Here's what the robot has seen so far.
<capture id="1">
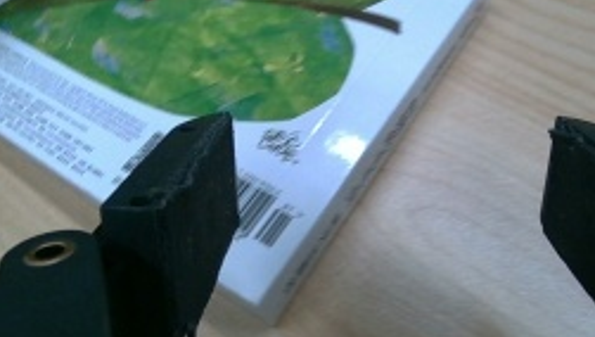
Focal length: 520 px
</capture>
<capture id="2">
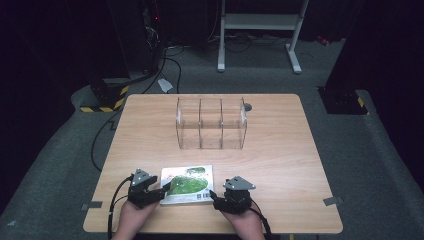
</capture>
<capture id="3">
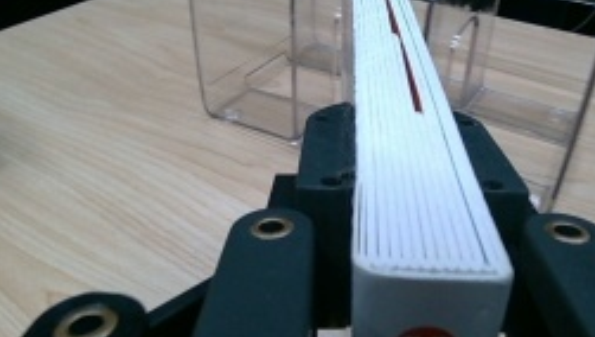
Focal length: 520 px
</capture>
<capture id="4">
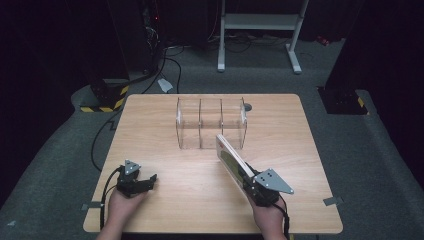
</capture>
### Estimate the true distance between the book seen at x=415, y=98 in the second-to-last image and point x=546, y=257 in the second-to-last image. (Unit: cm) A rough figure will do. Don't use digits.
Four centimetres.

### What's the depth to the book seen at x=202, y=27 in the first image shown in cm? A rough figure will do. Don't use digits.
Seventeen centimetres.

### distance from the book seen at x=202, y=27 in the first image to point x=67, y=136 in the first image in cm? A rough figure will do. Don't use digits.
Five centimetres.

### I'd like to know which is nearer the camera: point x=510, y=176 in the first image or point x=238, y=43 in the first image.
Point x=510, y=176 in the first image.

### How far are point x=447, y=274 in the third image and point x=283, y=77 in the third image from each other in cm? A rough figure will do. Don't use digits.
Thirty-seven centimetres.

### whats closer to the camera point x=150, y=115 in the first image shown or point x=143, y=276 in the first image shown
Point x=143, y=276 in the first image shown.

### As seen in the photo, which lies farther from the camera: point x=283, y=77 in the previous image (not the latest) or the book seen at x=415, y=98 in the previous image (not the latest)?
Point x=283, y=77 in the previous image (not the latest).

